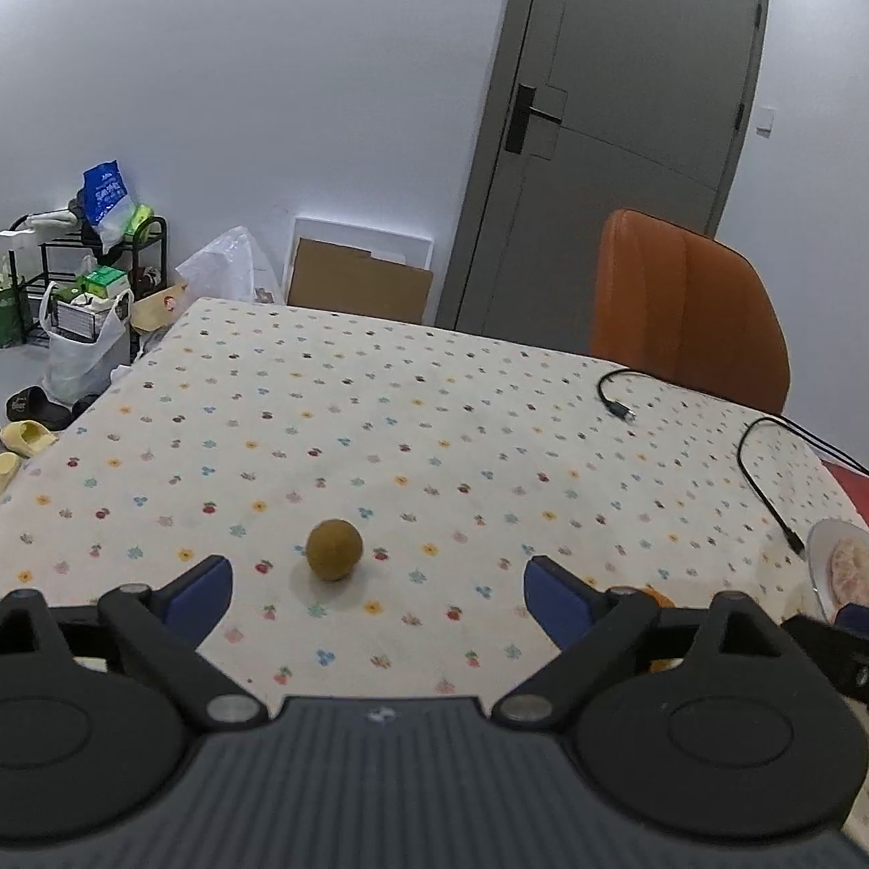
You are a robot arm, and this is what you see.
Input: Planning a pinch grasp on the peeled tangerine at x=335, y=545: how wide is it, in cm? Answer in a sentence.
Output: The estimated width of the peeled tangerine at x=335, y=545 is 2.7 cm.
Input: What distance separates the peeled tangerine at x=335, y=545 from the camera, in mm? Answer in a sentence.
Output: From the lens, the peeled tangerine at x=335, y=545 is about 214 mm away.
